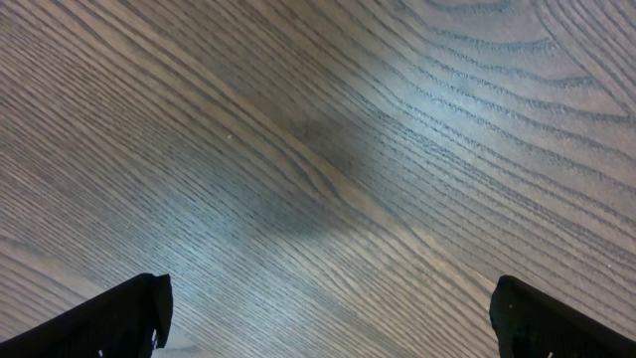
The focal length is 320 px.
1. Depth of the spot at pixel (x=51, y=78) from the viewer?
About 18 cm
2. Quick sanity check: the spot at pixel (x=488, y=175) more than 30 cm out from the camera? True or false?
False
3. camera to the spot at pixel (x=65, y=119) distance pls
About 18 cm
4. what's the real distance the spot at pixel (x=208, y=104) to the spot at pixel (x=65, y=119)
About 9 cm
5. Looking at this photo, what's the depth of the spot at pixel (x=532, y=93)?
About 17 cm
6. How distant is the spot at pixel (x=51, y=78) from the spot at pixel (x=488, y=175)?
About 25 cm
